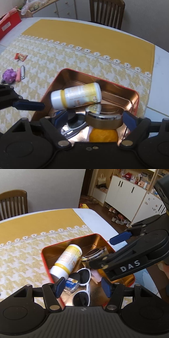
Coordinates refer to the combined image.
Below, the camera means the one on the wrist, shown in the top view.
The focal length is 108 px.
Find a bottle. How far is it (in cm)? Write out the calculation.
Pixel: (76, 96)
Edges: (50, 101), (101, 92)
Size in pixels = √((101 - 50)² + (101 - 92)²) = 52 px
True size ≈ 10.5 cm
Depth = focal length · true size / size in pixels = 108 · 10.5 / 52 = 21.8 cm
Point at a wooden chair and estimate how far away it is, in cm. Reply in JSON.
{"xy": [107, 10], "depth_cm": 86.7}
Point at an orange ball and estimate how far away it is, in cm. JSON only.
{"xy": [104, 134], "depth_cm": 14.3}
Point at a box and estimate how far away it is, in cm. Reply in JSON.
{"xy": [69, 76], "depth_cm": 25.6}
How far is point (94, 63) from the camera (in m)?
0.316
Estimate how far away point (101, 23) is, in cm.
102.5
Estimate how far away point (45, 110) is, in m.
0.216
